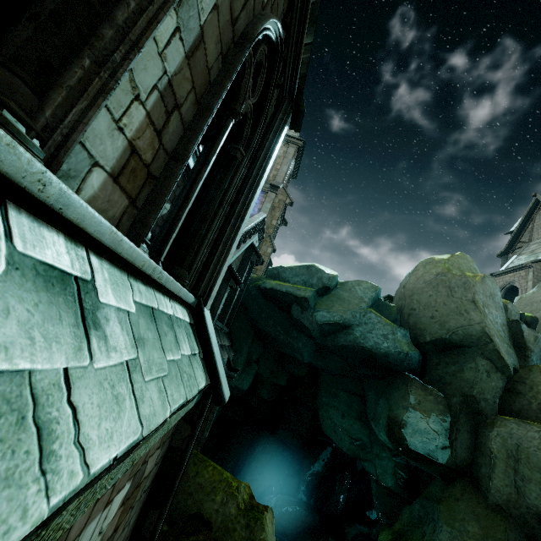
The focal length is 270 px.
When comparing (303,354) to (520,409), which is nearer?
(520,409)

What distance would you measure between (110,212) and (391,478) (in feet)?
53.8

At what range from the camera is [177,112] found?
2576mm

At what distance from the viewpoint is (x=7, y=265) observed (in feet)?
3.67

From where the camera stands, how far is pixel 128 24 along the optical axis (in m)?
1.62

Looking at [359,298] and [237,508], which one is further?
[359,298]

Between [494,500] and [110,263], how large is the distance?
13.8 metres

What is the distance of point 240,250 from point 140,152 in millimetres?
9216

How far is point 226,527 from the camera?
5.02 m

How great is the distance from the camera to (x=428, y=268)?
13539 millimetres

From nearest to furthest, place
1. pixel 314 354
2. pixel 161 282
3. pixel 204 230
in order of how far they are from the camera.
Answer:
1. pixel 161 282
2. pixel 204 230
3. pixel 314 354

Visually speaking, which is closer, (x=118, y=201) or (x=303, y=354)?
(x=118, y=201)

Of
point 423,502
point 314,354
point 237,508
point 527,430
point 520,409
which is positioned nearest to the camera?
point 237,508

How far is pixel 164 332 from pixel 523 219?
40.8m

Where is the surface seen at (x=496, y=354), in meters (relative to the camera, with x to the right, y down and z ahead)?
(8.80, 3.27, 10.52)

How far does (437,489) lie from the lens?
36.0 feet

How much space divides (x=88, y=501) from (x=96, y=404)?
505 millimetres

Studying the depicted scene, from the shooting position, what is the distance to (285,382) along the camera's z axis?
18500 millimetres

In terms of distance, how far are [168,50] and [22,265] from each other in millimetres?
1976

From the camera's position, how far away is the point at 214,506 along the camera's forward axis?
5117 mm

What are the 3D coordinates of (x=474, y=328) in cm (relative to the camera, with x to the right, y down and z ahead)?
(818, 232, 1084)

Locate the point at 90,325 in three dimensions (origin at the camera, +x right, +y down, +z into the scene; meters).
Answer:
(-1.05, 0.32, 1.57)

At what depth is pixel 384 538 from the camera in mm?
11164
